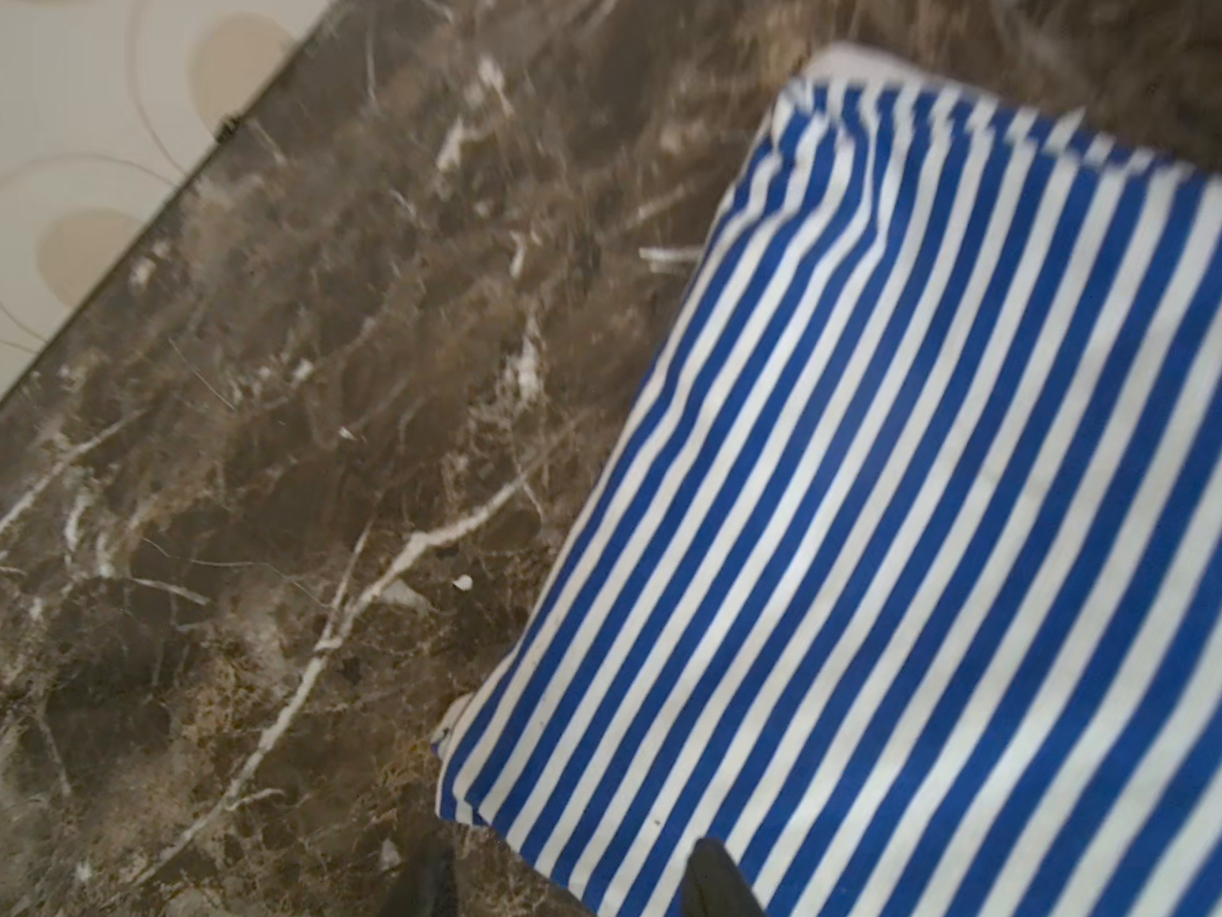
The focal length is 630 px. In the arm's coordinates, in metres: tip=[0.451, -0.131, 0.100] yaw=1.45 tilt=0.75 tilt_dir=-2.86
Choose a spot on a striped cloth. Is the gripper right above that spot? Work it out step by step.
Striped cloth: pixel (1004, 618)
Where the gripper would land: (672, 777)
Error right in the image: about 0.079 m
Error up in the image: about 0.037 m
Image right, in the arm's axes = (cos(yaw), sin(yaw)) = (cos(1.45), sin(1.45)) = (0.121, 0.993)
Image up, in the arm's axes = (-sin(yaw), cos(yaw)) = (-0.993, 0.121)
Move = error right * image right + error up * image up = 0.079 * (0.121, 0.993) + 0.037 * (-0.993, 0.121) = (-0.027, 0.083) m
Target = tip + move = (0.451, -0.131) + (-0.027, 0.083) = (0.424, -0.048) m
Length of the move = sqrt((-0.027)^2 + 0.083^2) = 0.087 m
Lined up (within 0.02 m)? 0.087 >= 0.02, so no
